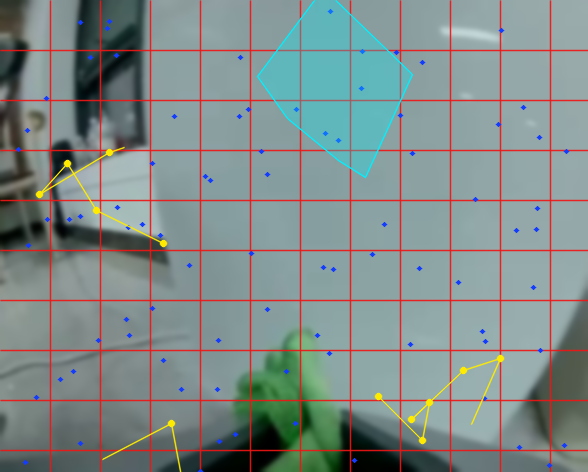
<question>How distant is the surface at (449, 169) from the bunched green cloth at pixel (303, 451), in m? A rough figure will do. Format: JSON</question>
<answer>{"answer_m": 0.13}</answer>
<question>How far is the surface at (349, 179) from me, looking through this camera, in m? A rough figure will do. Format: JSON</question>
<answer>{"answer_m": 0.12}</answer>
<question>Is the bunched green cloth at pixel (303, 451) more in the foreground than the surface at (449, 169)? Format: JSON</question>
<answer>{"answer": true}</answer>
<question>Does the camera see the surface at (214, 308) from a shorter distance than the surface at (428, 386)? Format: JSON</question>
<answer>{"answer": false}</answer>
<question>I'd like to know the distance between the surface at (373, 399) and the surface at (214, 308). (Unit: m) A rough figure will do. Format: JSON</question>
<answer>{"answer_m": 0.15}</answer>
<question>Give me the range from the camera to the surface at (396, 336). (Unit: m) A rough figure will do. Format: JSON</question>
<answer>{"answer_m": 0.13}</answer>
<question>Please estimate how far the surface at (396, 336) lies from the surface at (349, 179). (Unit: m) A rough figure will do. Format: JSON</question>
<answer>{"answer_m": 0.09}</answer>
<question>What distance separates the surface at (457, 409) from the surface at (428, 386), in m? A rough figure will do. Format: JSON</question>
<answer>{"answer_m": 0.03}</answer>
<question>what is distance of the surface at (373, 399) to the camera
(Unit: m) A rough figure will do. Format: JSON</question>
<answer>{"answer_m": 0.14}</answer>
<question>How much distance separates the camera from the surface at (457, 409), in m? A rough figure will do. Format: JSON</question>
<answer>{"answer_m": 0.12}</answer>
